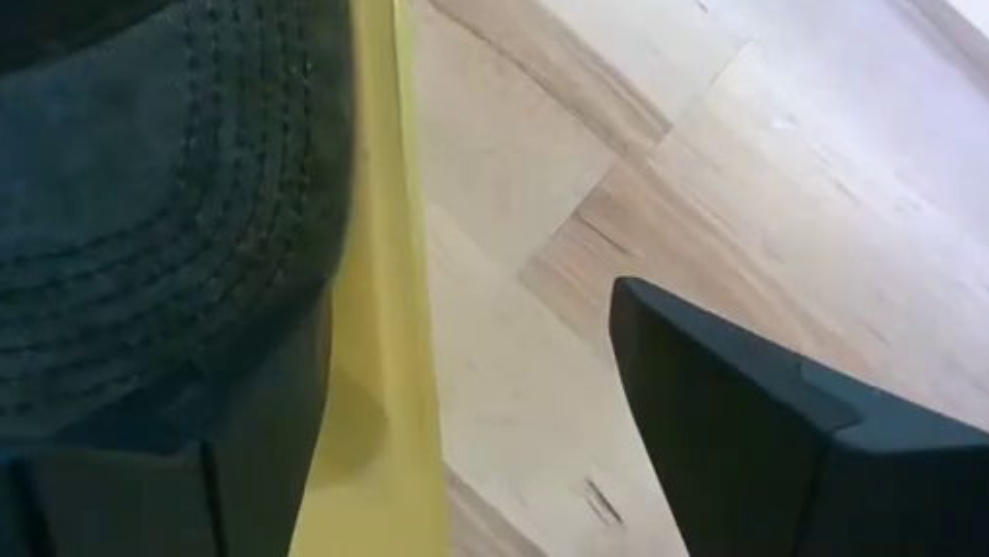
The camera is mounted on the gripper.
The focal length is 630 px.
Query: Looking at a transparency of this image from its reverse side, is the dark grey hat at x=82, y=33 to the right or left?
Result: right
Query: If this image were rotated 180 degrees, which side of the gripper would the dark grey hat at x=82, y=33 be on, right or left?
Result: right
